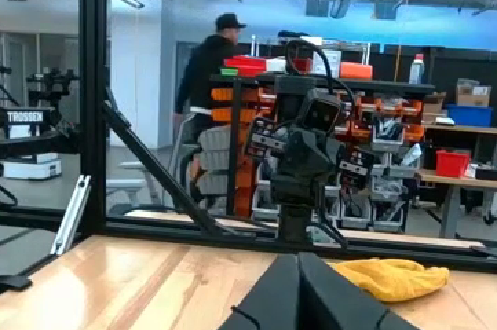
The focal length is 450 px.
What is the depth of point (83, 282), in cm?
60.2
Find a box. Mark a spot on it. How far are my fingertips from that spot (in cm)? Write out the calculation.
Where the fingertips would meet: pixel (293, 272), depth ~ 10.9 cm
Box: pixel (474, 95), depth ~ 432.3 cm
Forward = object depth - fingertip depth = 432.3 - 10.9 = 421.4 cm
Right of the fingertips ~ 217.1 cm
Down from the fingertips ~ -100.2 cm
Distance = sqrt(forward**2 + right**2 + down**2) = sqrt(421.4**2 + 217.1**2 + (-100.2)**2) = 484.5 cm
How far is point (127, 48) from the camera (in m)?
5.081
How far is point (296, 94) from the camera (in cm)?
65.3
